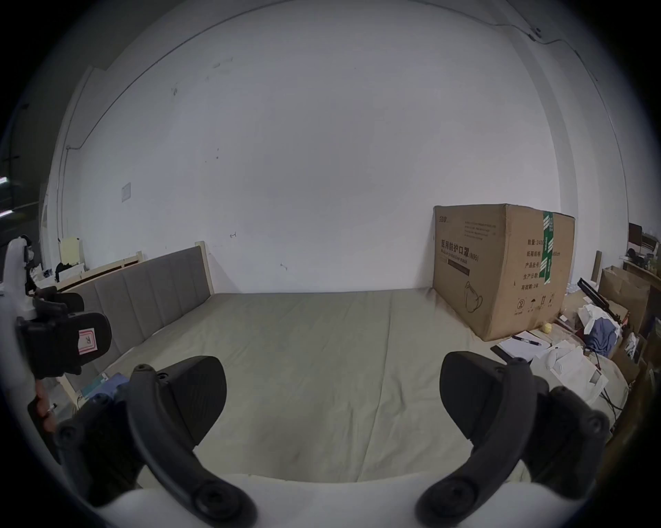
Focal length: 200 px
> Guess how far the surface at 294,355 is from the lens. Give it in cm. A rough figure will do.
Depth: 61 centimeters.
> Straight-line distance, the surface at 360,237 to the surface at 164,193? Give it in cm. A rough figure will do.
152 centimeters or so.
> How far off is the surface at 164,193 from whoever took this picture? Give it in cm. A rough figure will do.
110 centimeters.
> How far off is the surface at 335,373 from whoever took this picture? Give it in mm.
The depth is 517 millimeters.
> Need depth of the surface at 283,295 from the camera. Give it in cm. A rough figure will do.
The depth is 114 centimeters.
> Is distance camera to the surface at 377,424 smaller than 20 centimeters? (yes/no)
no
